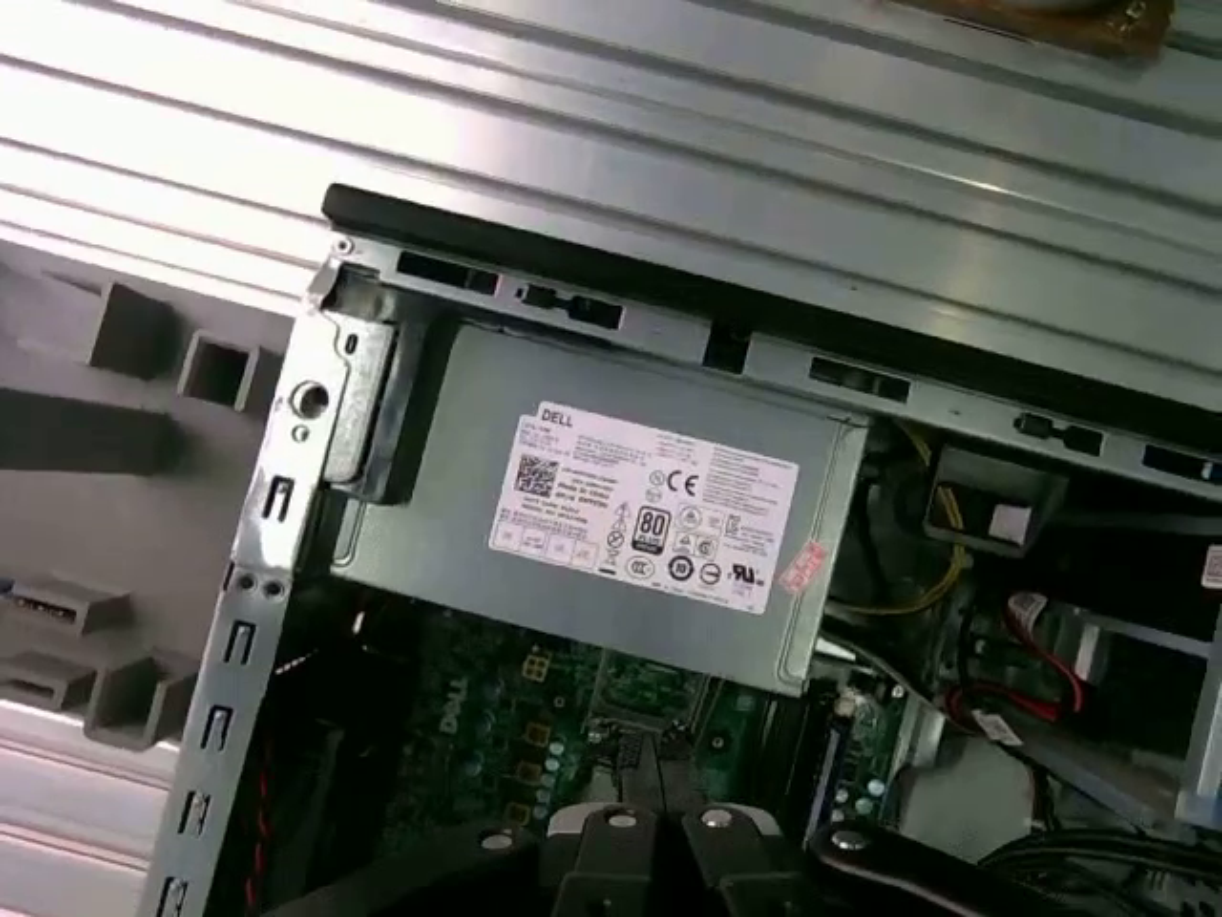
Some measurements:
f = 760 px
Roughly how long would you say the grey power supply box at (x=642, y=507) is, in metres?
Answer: 0.119 m.
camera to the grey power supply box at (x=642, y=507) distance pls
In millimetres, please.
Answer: 213 mm.
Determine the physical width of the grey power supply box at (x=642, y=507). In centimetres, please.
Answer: 8.0 cm.
